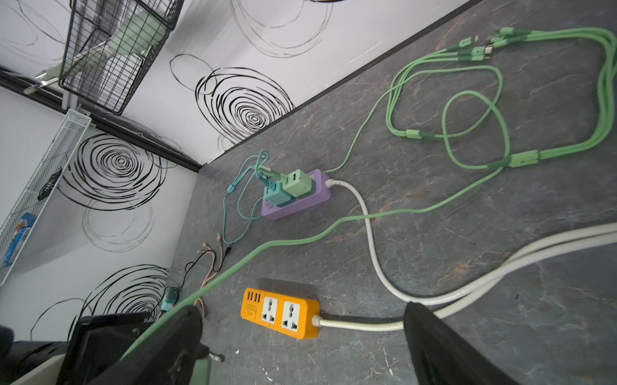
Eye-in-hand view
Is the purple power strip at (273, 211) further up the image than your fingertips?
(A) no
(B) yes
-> B
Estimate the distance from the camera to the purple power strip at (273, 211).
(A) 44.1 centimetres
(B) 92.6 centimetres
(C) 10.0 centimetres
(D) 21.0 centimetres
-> A
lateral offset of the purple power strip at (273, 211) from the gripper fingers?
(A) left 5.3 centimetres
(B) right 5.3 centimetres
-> A
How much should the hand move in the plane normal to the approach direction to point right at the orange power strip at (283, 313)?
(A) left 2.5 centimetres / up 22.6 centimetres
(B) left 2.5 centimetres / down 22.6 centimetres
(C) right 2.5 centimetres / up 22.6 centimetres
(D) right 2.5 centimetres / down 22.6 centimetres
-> B
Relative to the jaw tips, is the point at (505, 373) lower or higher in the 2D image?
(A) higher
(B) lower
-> B
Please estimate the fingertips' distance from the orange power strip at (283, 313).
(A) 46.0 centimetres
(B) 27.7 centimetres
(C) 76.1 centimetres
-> B
